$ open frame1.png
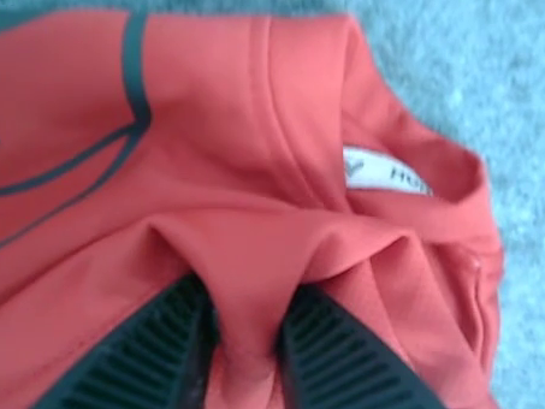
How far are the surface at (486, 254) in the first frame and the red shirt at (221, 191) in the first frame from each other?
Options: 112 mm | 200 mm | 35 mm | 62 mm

62 mm

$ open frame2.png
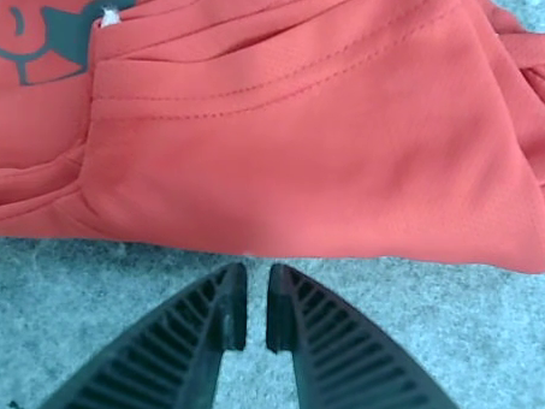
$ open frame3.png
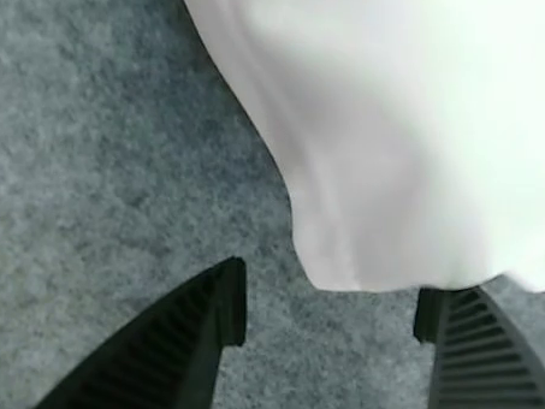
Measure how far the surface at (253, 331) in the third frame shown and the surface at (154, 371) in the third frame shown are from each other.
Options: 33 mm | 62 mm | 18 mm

62 mm

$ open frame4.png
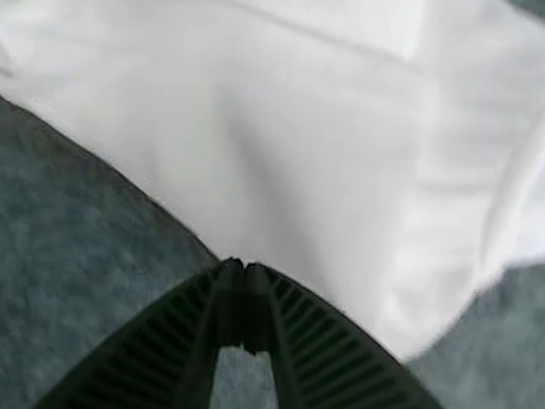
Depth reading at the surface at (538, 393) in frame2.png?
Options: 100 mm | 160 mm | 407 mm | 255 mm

160 mm

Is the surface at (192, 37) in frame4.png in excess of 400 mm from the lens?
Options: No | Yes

No

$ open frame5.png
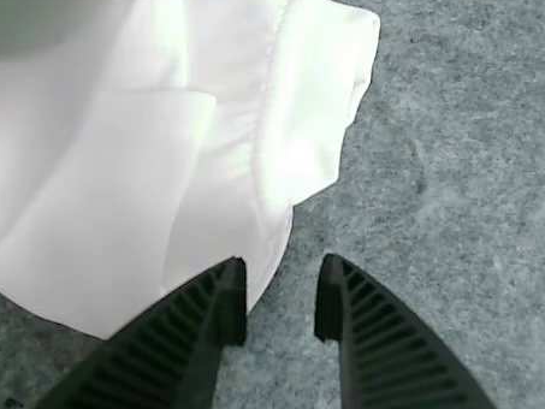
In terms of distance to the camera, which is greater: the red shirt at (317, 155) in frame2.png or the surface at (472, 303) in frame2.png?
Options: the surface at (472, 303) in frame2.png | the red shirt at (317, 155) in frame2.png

the surface at (472, 303) in frame2.png

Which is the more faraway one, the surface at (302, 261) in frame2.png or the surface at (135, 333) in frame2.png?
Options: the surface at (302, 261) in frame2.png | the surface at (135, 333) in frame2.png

the surface at (302, 261) in frame2.png

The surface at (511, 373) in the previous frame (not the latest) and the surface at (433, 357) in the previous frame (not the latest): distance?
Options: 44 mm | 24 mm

24 mm

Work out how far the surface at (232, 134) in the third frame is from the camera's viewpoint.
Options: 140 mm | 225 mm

140 mm

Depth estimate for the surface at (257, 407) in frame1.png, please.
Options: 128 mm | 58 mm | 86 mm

128 mm

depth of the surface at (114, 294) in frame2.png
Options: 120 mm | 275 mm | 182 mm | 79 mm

182 mm

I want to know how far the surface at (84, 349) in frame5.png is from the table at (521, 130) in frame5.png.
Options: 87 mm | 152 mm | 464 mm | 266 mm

152 mm

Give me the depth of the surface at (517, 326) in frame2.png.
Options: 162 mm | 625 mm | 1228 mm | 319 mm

162 mm

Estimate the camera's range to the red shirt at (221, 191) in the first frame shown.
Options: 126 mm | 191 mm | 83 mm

126 mm

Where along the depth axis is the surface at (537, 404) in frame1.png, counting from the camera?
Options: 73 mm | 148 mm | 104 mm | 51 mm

148 mm

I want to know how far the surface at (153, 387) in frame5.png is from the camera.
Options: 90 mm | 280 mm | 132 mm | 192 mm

90 mm

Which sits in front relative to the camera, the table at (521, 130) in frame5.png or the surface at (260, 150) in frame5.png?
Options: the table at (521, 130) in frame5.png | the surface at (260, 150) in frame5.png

the surface at (260, 150) in frame5.png

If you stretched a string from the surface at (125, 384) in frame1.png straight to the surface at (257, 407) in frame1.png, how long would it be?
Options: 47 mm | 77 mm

47 mm

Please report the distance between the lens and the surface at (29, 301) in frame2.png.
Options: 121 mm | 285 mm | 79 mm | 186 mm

186 mm

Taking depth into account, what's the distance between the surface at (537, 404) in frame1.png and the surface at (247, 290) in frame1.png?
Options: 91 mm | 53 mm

91 mm

